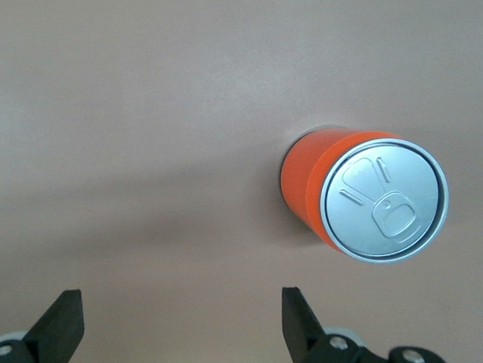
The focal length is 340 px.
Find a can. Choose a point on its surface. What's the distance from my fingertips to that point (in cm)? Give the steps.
Where the fingertips would meet: pixel (182, 293), depth ≈ 16.4 cm
Can: pixel (369, 190), depth ≈ 43.3 cm
Forward = object depth − fingertip depth = 43.3 − 16.4 = 26.9 cm
Right of the fingertips ≈ 22.2 cm
Down from the fingertips ≈ -3.3 cm
Distance = √(forward² + right² + down²) = √(26.9² + 22.2² + (-3.3)²) = 35.0 cm
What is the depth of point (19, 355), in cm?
10.2
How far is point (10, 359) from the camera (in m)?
0.10
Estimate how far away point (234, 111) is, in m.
0.62
